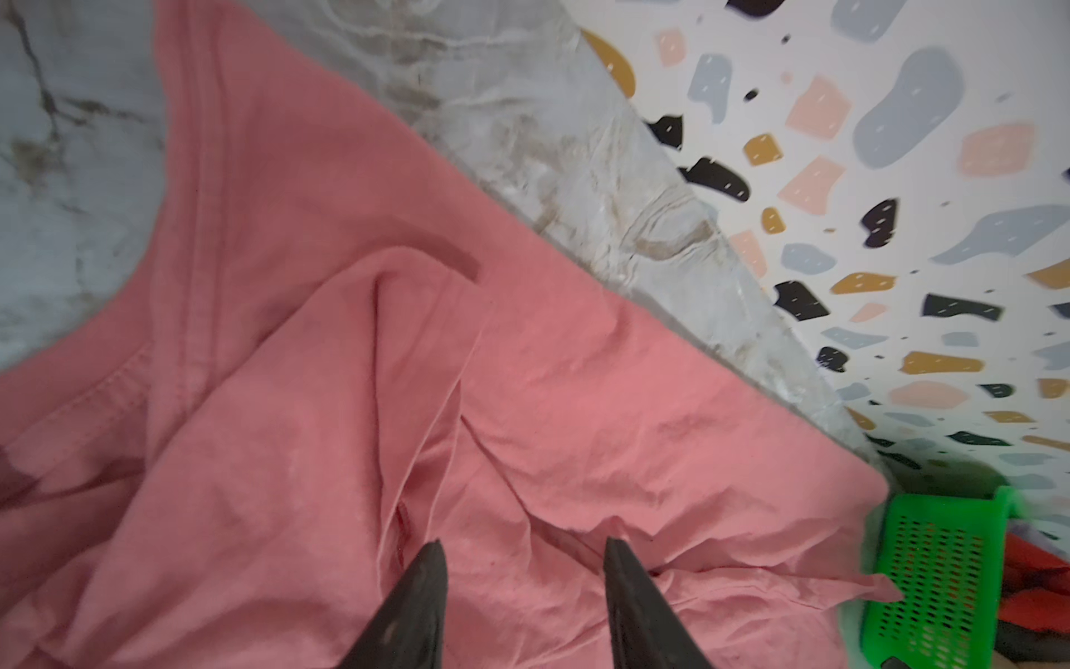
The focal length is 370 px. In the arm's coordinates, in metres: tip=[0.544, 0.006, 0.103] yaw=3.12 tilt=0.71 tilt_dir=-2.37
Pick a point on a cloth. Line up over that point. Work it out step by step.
Cloth: pixel (354, 377)
Going straight down, the gripper lands at: (432, 483)
Gap right in the image ≈ -0.029 m
Gap up in the image ≈ 0.041 m
Image right, in the arm's axes = (cos(yaw), sin(yaw)) = (cos(3.12), sin(3.12)) = (-1.000, 0.022)
Image up, in the arm's axes = (-sin(yaw), cos(yaw)) = (-0.022, -1.000)
Move = gap right * image right + gap up * image up = -0.029 * (-1.000, 0.022) + 0.041 * (-0.022, -1.000) = (0.028, -0.042) m
New position = tip + move = (0.544, 0.006) + (0.028, -0.042) = (0.572, -0.036) m
Distance to move = sqrt(0.028^2 + (-0.042)^2) = 0.050 m
Lined up to begin with (within 0.02 m)? 0.050 >= 0.02, so no
